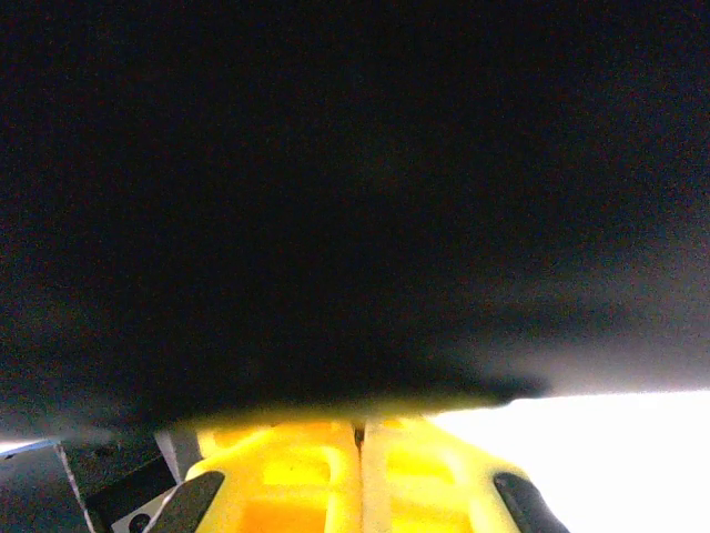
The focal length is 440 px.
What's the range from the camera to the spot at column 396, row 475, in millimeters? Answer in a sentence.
The distance from the camera to the spot at column 396, row 475 is 72 mm.

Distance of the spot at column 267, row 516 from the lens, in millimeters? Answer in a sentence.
From the viewpoint of this photo, the spot at column 267, row 516 is 60 mm away.

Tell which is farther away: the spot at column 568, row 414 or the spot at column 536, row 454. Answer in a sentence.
In terms of distance to the camera, between the spot at column 568, row 414 and the spot at column 536, row 454 the larger belongs to the spot at column 536, row 454.

